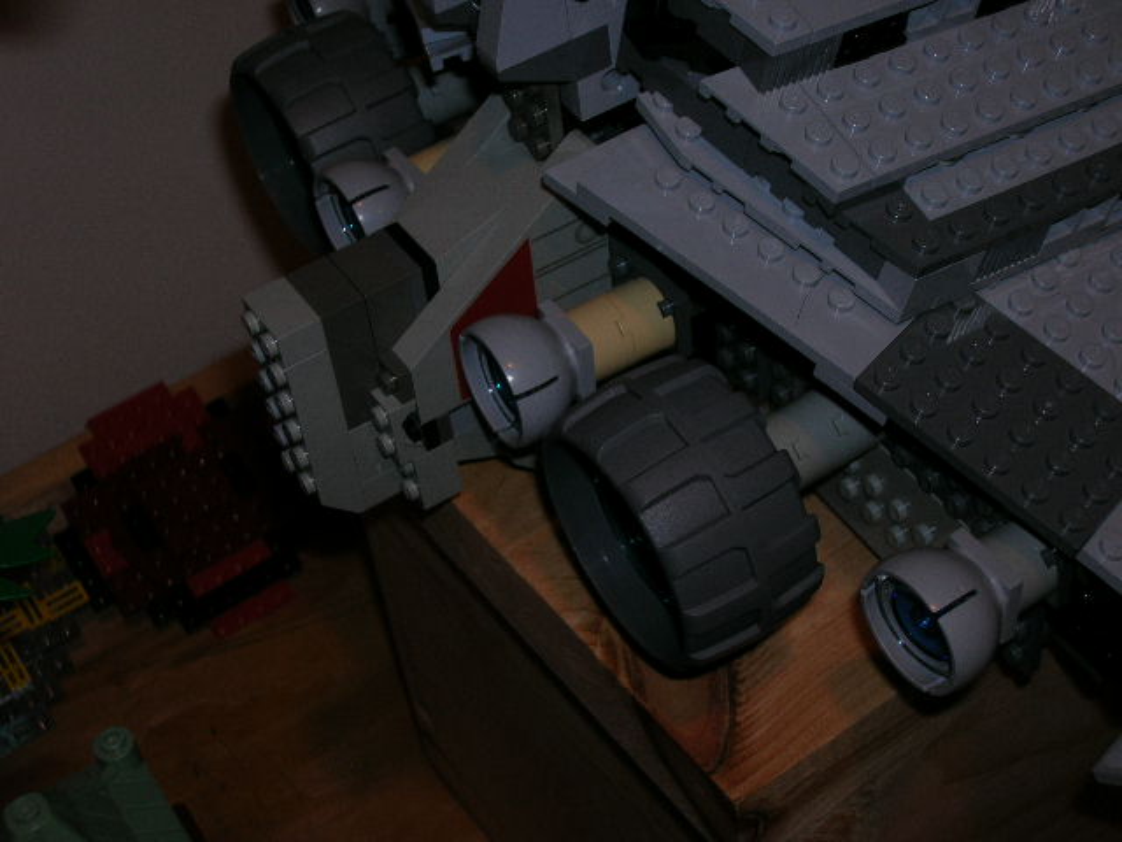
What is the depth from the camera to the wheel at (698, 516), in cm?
35.7
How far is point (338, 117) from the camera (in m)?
0.424
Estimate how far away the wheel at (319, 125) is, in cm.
43.9
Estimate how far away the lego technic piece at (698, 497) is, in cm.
35.7
